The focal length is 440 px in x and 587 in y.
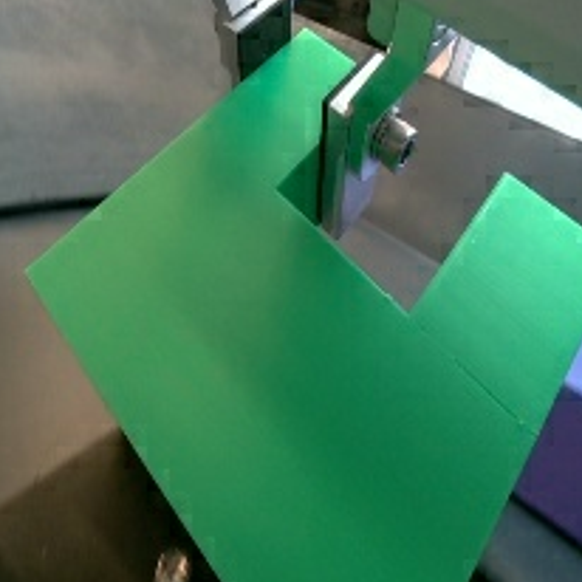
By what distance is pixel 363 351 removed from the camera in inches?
3.66

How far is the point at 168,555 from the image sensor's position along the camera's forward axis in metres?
0.121

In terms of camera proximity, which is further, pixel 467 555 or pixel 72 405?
pixel 72 405

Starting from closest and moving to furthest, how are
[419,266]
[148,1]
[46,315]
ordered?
[46,315] < [148,1] < [419,266]

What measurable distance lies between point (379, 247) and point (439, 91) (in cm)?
15.4

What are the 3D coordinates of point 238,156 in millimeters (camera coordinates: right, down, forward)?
(-14, -27, 115)

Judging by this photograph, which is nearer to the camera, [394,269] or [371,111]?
[371,111]

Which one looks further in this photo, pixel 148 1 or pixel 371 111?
pixel 148 1

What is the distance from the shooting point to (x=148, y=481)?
144 millimetres

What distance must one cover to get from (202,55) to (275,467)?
43.1 cm

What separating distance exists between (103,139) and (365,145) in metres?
0.258

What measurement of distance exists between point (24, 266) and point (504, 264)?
219 millimetres

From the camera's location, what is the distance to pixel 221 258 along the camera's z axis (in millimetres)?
102

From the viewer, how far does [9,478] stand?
0.135 meters

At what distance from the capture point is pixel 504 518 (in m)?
0.212

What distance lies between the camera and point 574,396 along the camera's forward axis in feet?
0.667

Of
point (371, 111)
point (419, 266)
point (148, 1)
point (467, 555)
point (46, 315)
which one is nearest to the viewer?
point (467, 555)

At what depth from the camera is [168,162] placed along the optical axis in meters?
0.114

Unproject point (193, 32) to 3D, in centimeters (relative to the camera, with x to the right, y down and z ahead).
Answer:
(-10.1, -20.2, 44.5)

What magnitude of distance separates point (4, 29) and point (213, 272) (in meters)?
0.265

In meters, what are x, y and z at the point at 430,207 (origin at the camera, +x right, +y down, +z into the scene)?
(0.161, -0.072, 0.510)

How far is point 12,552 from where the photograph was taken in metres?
0.113

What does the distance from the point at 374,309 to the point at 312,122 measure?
0.047 meters
